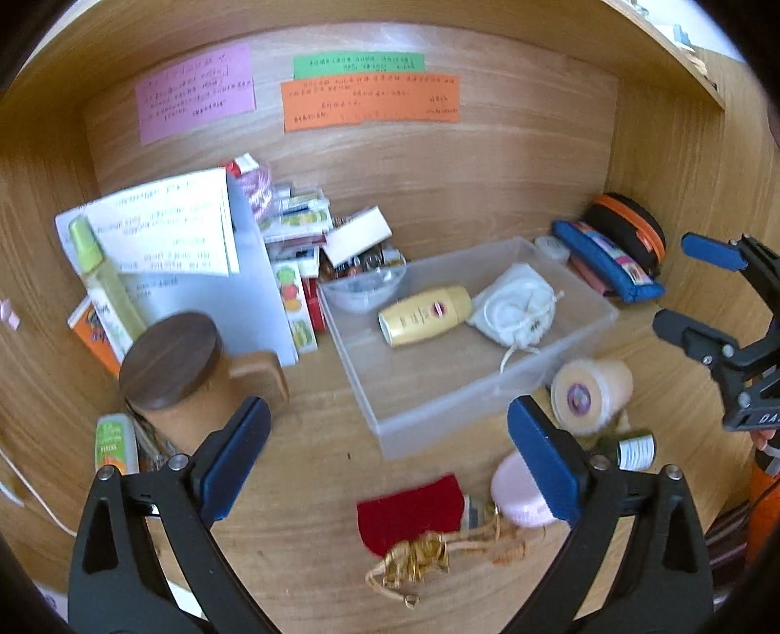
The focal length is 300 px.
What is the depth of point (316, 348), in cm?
32.2
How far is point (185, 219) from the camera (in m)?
0.154
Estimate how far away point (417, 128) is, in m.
0.309
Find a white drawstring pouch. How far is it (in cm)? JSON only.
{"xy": [517, 305], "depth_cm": 29.9}
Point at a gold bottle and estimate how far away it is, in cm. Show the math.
Pixel: (425, 316)
Edge pixels: (418, 293), (434, 336)
Size in pixels = sqrt((434 - 418)^2 + (336 - 293)^2) = 46 px
Real size: about 4.9 cm
Depth = focal length * real size / size in pixels = 300 * 4.9 / 46 = 32.0 cm
